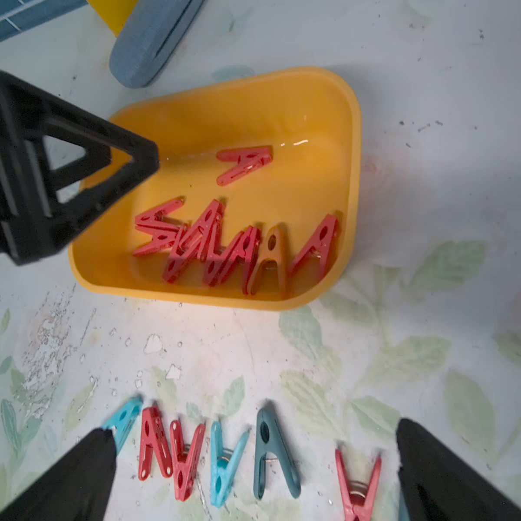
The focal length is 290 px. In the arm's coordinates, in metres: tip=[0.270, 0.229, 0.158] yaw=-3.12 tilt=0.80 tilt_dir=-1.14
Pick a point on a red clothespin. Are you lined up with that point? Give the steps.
Red clothespin: pixel (351, 505)
Spot straight below the gripper: (320, 387)
Gap right in the image ≈ 0.019 m
Gap up in the image ≈ -0.067 m
Image right, in the arm's axes = (cos(yaw), sin(yaw)) = (cos(-3.12), sin(-3.12)) = (-1.000, -0.022)
Image up, in the arm's axes = (-sin(yaw), cos(yaw)) = (0.022, -1.000)
Move = gap right × image right + gap up × image up = 0.019 × (-1.000, -0.022) + (-0.067) × (0.022, -1.000) = (-0.020, 0.067) m
Target = tip + move = (0.270, 0.229) + (-0.020, 0.067) = (0.250, 0.296) m
Length of the move = √((-0.020)² + 0.067²) = 0.070 m
Lined up (within 0.02 m)? 0.070 ≥ 0.02, so no
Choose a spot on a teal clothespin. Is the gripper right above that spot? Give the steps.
Teal clothespin: pixel (224, 467)
Spot straight below the gripper: (320, 387)
Gap right in the image ≈ -0.076 m
Gap up in the image ≈ -0.059 m
Image right, in the arm's axes = (cos(yaw), sin(yaw)) = (cos(-3.12), sin(-3.12)) = (-1.000, -0.022)
Image up, in the arm's axes = (-sin(yaw), cos(yaw)) = (0.022, -1.000)
Move = gap right × image right + gap up × image up = -0.076 × (-1.000, -0.022) + (-0.059) × (0.022, -1.000) = (0.075, 0.061) m
Target = tip + move = (0.270, 0.229) + (0.075, 0.061) = (0.345, 0.290) m
Length of the move = √(0.075² + 0.061²) = 0.097 m
Lined up (within 0.02 m)? 0.097 ≥ 0.02, so no
